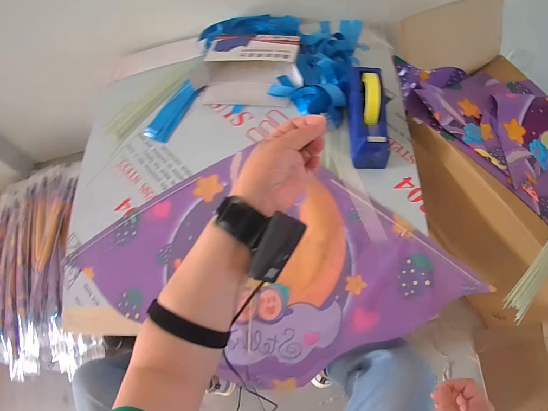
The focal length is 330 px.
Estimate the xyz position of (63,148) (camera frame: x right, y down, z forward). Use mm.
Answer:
(-679, -207, 900)

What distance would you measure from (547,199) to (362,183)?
0.411m

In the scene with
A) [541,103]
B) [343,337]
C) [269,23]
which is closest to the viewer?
[343,337]

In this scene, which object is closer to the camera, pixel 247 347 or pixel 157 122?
pixel 247 347

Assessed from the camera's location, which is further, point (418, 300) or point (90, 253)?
point (90, 253)

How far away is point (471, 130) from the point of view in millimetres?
607

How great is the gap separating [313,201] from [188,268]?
340mm

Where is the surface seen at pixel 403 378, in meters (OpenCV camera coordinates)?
(0.196, 0.268, 0.439)

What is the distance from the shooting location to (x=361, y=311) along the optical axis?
0.548m

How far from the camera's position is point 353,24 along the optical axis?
0.802 m

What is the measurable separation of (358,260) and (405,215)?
131mm

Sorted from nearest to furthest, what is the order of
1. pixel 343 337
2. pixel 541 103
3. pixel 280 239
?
pixel 280 239 → pixel 343 337 → pixel 541 103

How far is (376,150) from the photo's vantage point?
590mm

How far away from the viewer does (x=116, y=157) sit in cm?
73.3

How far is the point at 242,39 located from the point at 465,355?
43.45 inches

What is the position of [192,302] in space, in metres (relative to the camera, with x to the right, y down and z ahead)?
(-0.085, 0.093, 0.320)

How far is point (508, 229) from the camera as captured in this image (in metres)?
0.566

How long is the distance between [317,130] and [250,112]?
1.297 feet

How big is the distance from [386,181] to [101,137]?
2.286ft

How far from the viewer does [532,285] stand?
45.7cm

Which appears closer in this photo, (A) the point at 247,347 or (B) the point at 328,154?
(A) the point at 247,347

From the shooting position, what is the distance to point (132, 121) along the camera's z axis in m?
0.764

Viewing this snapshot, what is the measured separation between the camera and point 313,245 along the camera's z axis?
1.927 feet
